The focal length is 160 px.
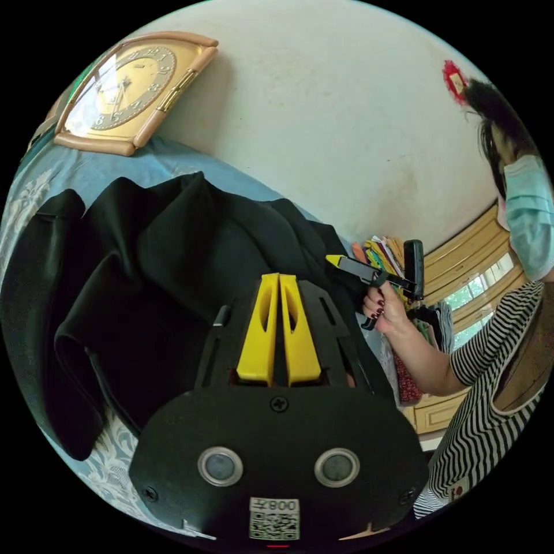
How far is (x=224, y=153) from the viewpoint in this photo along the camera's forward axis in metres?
0.490

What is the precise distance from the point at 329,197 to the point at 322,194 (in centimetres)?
4.5

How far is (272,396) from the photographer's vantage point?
0.049 m

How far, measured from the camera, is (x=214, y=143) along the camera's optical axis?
444mm

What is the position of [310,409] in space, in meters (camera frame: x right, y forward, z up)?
(0.011, 0.045, -0.043)

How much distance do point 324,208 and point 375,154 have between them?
15.16 inches

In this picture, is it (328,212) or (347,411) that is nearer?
(347,411)

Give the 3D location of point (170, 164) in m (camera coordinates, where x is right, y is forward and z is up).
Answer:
(-0.372, 0.385, 0.404)

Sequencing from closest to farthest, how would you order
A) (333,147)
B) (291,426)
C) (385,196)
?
(291,426) → (333,147) → (385,196)

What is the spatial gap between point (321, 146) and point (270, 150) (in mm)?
210

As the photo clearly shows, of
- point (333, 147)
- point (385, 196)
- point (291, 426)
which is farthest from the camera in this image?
point (385, 196)

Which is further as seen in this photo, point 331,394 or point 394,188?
point 394,188

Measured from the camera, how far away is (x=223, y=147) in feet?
1.533

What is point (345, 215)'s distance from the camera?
83.8cm

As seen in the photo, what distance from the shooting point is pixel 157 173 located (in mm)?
336

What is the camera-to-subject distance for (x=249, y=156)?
0.523m

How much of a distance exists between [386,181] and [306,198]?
46.3 centimetres

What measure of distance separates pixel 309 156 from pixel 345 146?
17.1cm

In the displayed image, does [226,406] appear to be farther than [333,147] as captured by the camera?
No

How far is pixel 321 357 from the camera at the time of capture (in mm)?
68

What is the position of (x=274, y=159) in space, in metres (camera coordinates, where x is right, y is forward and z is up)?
(-0.022, 0.548, 0.502)

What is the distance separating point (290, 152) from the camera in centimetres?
52.8

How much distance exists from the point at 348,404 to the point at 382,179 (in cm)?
97.7
